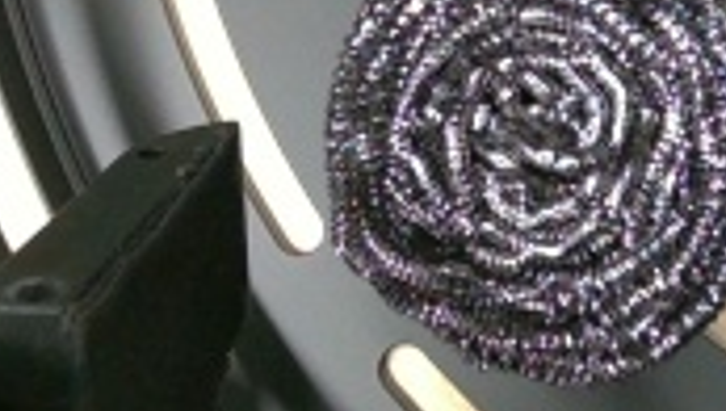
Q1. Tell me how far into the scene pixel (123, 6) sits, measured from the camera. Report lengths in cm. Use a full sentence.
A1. Looking through the camera, pixel (123, 6) is about 15.8 centimetres away.

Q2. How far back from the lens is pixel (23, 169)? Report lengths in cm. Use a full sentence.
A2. The z-distance from the camera to pixel (23, 169) is 16.3 centimetres.

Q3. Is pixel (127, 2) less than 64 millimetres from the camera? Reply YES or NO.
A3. NO

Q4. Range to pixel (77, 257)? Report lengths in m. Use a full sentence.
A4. From the viewpoint of this photo, pixel (77, 257) is 0.074 metres away.

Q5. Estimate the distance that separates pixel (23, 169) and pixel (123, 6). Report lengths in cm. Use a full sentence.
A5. Pixel (123, 6) lies at a distance from pixel (23, 169) of about 3.2 centimetres.

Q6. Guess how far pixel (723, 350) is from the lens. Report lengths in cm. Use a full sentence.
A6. Seen from the camera, pixel (723, 350) lies at a depth of 14.0 centimetres.

